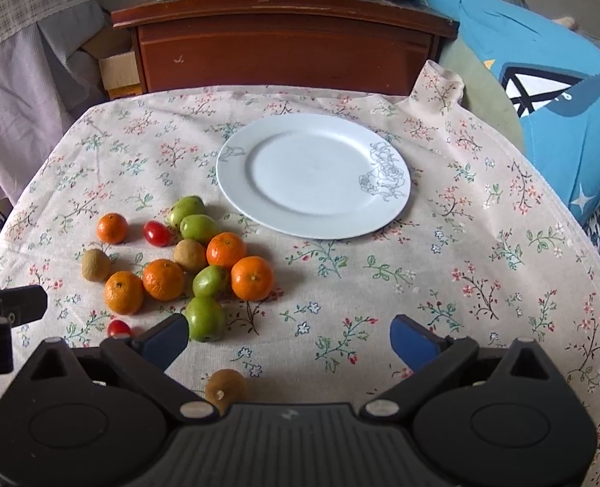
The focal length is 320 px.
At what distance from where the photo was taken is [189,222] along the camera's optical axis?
24.8cm

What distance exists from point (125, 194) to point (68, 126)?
0.38 metres

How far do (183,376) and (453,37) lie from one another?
0.52 m

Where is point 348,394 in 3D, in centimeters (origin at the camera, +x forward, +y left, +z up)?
(19.3, -3.3, -10.1)

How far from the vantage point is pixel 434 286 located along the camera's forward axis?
253mm

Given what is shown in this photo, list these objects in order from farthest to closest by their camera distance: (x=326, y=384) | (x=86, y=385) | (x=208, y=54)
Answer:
(x=208, y=54) > (x=326, y=384) > (x=86, y=385)

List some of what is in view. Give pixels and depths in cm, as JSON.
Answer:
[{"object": "lone mandarin", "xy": [112, 228], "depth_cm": 24.7}, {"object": "cherry tomato", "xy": [158, 233], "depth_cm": 25.4}, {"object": "round white plate", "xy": [313, 175], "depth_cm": 32.7}]

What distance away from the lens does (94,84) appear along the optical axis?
1.592ft

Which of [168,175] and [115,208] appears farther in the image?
[168,175]

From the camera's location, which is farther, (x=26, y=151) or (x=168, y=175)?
(x=26, y=151)

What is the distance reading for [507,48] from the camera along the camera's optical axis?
9.44 inches

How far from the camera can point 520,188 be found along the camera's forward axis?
255 mm

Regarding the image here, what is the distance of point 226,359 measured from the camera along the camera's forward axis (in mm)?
203

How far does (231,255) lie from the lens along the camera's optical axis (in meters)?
0.23

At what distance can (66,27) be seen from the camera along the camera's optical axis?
14.72 inches

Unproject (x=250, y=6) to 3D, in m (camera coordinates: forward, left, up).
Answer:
(0.317, 0.060, 0.303)

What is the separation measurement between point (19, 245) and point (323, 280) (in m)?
0.32

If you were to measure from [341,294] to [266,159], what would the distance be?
176mm
